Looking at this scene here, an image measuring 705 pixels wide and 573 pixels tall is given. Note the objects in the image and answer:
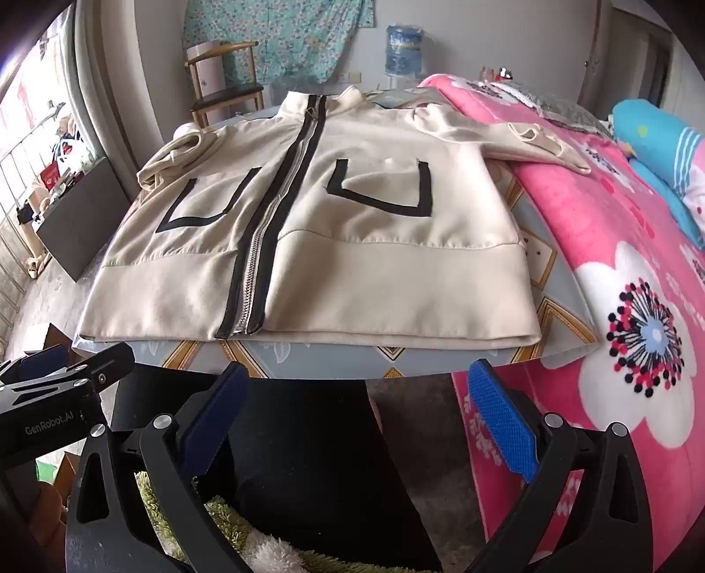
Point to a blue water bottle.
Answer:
[403,50]

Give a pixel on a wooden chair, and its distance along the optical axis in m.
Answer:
(224, 79), 1.266 m

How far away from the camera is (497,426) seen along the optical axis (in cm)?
8.1

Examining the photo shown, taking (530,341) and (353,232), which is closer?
(530,341)

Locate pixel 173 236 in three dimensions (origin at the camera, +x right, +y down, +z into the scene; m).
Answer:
(-0.203, -0.060, 0.245)

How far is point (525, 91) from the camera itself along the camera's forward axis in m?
0.558

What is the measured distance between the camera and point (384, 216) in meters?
0.250

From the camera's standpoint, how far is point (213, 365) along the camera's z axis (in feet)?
0.591

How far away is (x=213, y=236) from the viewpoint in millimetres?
239

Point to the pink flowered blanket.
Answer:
(617,273)

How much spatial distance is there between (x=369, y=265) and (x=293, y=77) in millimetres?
1949

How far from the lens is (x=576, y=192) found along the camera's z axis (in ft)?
0.907

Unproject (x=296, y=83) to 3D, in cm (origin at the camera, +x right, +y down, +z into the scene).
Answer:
(-43.6, -145.2, 145.6)

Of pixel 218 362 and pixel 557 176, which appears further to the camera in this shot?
pixel 557 176

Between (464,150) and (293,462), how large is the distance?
41.1 cm

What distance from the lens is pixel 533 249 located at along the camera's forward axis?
231mm

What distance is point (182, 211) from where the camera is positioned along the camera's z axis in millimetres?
273

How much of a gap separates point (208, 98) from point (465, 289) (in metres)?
1.803

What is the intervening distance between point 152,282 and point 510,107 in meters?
0.843

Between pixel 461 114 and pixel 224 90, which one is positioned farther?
pixel 224 90
